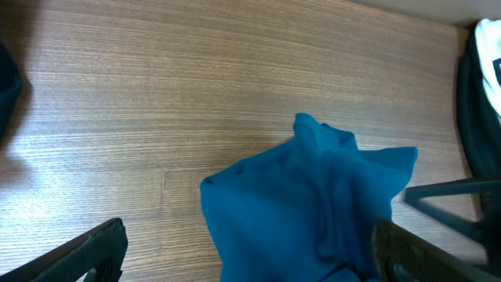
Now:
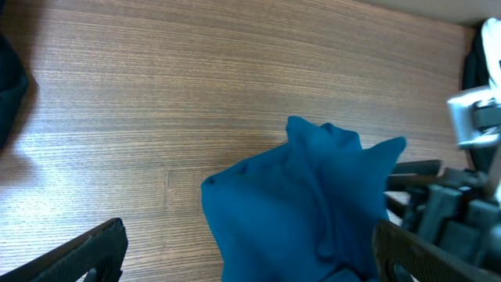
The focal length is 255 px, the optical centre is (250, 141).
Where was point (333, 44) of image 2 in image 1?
[328, 44]
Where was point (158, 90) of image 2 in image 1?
[154, 91]
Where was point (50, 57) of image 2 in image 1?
[45, 59]
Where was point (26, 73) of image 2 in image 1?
[20, 74]
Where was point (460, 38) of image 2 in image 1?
[454, 39]
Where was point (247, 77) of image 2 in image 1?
[243, 78]
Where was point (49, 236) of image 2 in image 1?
[44, 239]
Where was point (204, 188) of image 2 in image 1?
[203, 188]
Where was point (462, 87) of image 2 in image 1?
[456, 87]
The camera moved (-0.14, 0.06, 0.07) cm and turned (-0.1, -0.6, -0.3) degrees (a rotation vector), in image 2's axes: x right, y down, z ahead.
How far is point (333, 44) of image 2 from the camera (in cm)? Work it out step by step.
Match in image 1: (328, 44)
Lens distortion: small
Corrected for the turn = (328, 44) rotated by (0.1, 0.6, 0.3) degrees = (331, 44)
Disparity in x = 331 - 333 = -2 px, too small to triangulate
Depth by eye ≈ 38.6 cm
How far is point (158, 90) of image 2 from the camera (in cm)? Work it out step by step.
Match in image 1: (154, 91)
Lens distortion: small
Corrected for the turn = (154, 91) rotated by (0.1, 0.6, 0.3) degrees = (157, 90)
Disparity in x = 157 - 158 = -1 px, too small to triangulate
Depth by eye ≈ 29.4 cm
